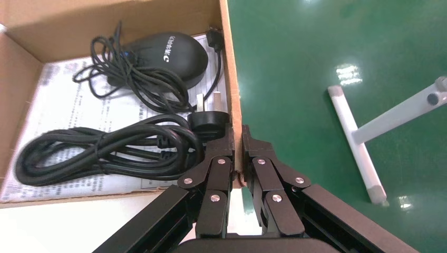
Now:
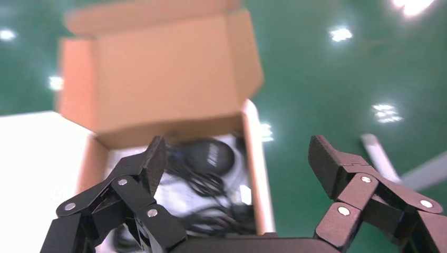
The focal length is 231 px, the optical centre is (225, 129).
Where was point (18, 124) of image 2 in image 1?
out of view
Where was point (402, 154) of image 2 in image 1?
[364, 107]
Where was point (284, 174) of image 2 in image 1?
[250, 125]
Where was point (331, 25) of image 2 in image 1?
out of view
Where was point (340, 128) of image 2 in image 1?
[308, 81]
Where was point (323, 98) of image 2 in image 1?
[294, 49]
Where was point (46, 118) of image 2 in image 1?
out of view
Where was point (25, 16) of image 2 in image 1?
out of view
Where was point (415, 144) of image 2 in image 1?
[375, 97]
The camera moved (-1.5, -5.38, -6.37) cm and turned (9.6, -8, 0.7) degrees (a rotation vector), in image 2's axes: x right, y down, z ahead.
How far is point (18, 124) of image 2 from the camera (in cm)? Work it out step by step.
Same point in image 1: out of view, so can't triangulate
Depth ≈ 43.7 cm
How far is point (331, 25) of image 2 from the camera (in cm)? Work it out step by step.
Same point in image 1: out of view, so can't triangulate
Depth ≈ 143.9 cm
